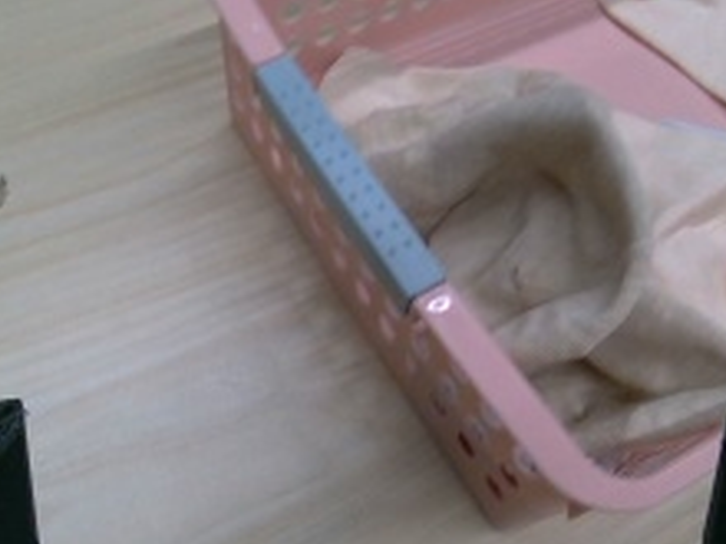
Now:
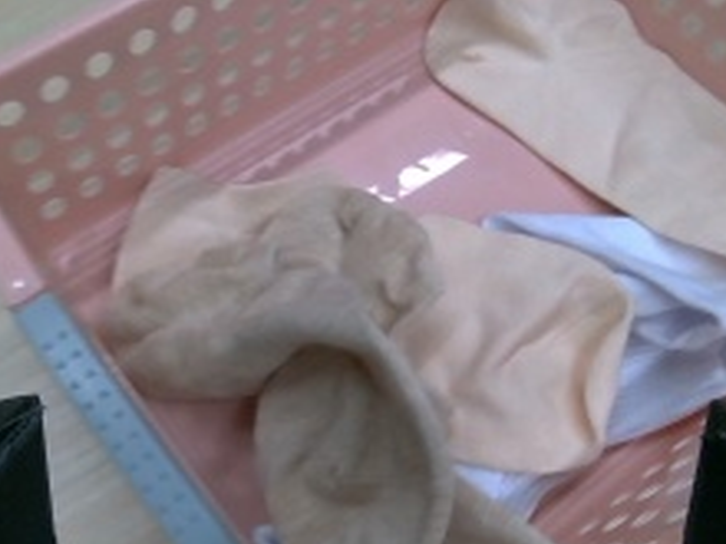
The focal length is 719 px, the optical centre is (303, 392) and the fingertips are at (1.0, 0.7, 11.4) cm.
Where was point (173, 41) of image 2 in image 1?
out of view
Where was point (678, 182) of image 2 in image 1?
out of view
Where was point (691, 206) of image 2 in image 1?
out of view
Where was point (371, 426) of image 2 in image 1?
[555, 235]
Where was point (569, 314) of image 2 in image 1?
out of view
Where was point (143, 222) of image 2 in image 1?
[332, 87]
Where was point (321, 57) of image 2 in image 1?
out of view
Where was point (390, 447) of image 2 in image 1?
[571, 254]
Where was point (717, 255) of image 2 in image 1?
out of view
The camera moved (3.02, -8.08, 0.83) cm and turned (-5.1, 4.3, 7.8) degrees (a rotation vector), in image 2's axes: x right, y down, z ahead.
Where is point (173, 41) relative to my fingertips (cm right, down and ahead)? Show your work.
Match in image 1: out of view, so can't triangulate
Estimated depth ≈ 22.1 cm
Right of the camera = (x - centre x) · depth / focal length = (173 - 303) · 22.1 / 719 = -4.0 cm
Down from the camera = (y - centre y) · depth / focal length = (41 - 392) · 22.1 / 719 = -10.8 cm
Offset = (right, down, depth) - fingertips = (-4.0, -10.8, 22.1) - (1.0, 0.7, 11.4) = (-5.0, -11.5, 10.7) cm
Between the fingers? no
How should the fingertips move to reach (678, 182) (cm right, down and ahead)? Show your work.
Match in image 1: out of view, so can't triangulate
Estimated depth ≈ 28.1 cm
Right of the camera ≈ 14.8 cm
Down from the camera ≈ -8.3 cm
Offset = (right, down, depth) - fingertips = (14.8, -8.3, 28.1) - (1.0, 0.7, 11.4) = (13.8, -9.0, 16.7) cm
Between the fingers? no
